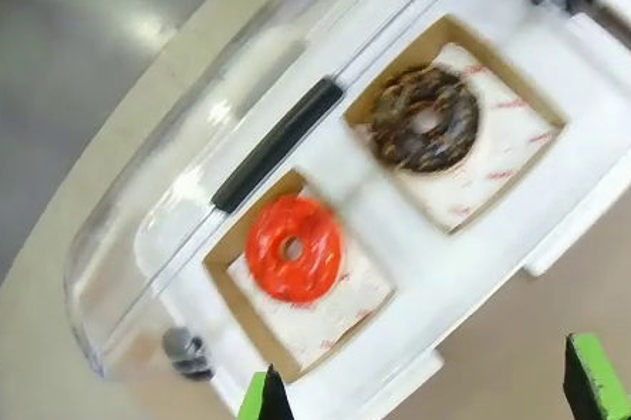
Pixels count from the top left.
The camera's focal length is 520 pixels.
The width of the dark donut at (435, 88) is 9 cm.
From where the picture was taken, the dark donut at (435, 88) is about 41 cm away.
Taking depth into account, the dark donut at (435, 88) and the red donut at (293, 250) are 18 cm apart.
